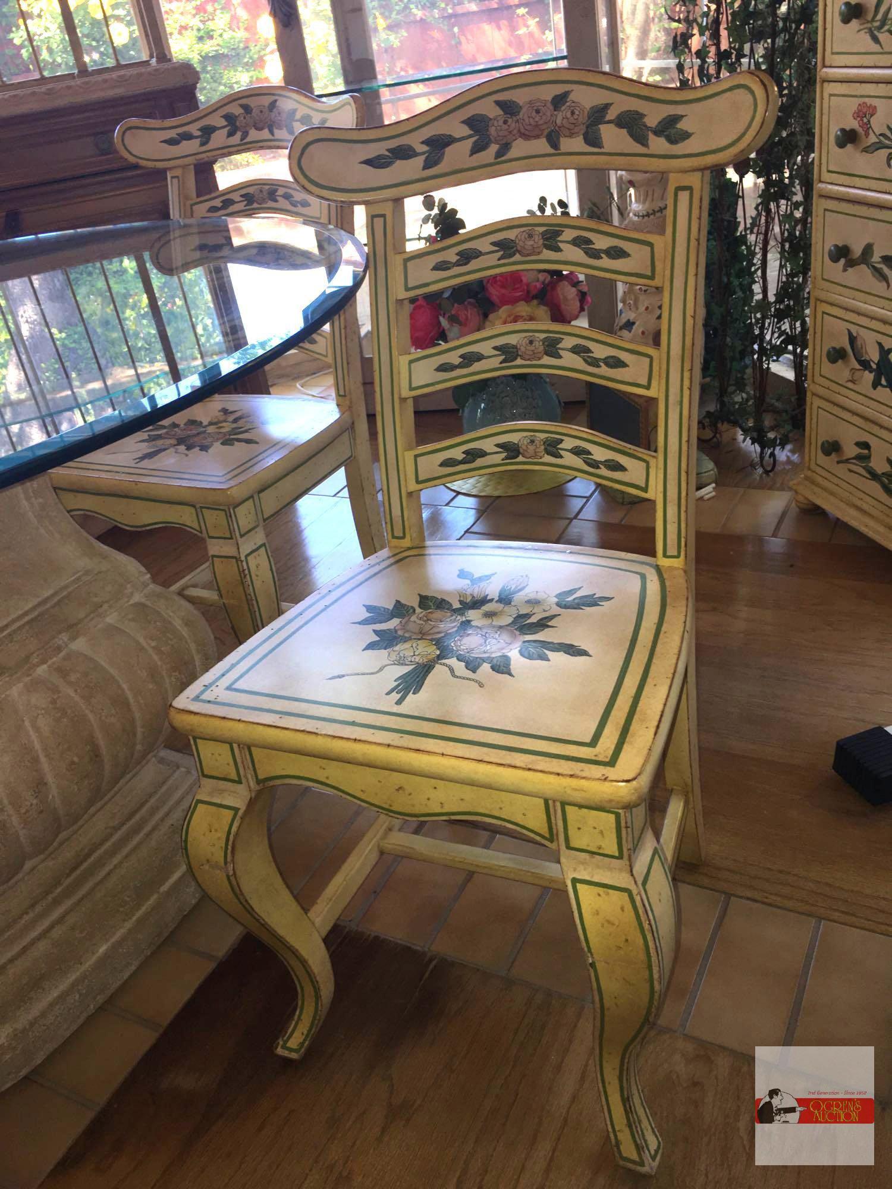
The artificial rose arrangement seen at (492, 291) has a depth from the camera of 2.58 metres.
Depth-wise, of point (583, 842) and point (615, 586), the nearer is point (583, 842).
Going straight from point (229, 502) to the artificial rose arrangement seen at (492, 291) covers 0.98 metres.
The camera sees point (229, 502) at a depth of 1.78 metres.
